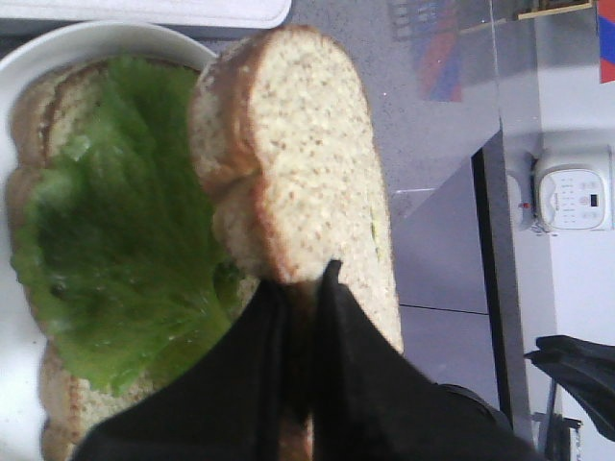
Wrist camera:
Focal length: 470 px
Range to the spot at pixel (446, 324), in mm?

The camera is 1075mm from the spot at pixel (446, 324).

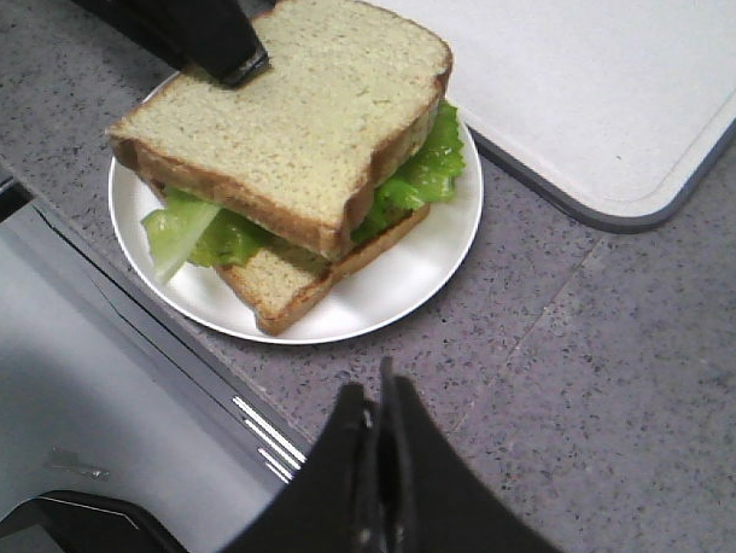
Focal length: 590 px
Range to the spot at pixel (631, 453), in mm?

The camera is 268mm from the spot at pixel (631, 453).

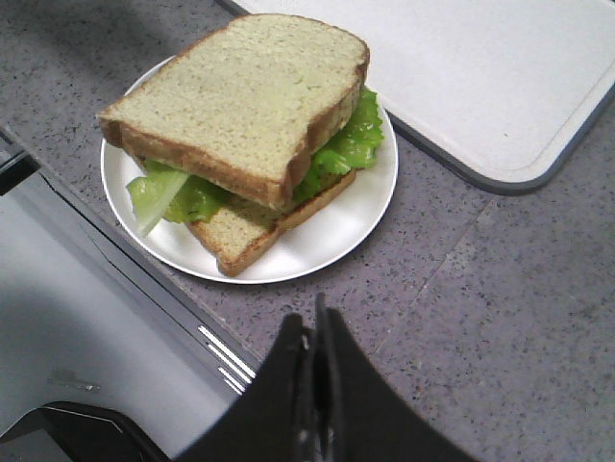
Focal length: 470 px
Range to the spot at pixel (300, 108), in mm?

The camera is 250mm from the spot at pixel (300, 108).

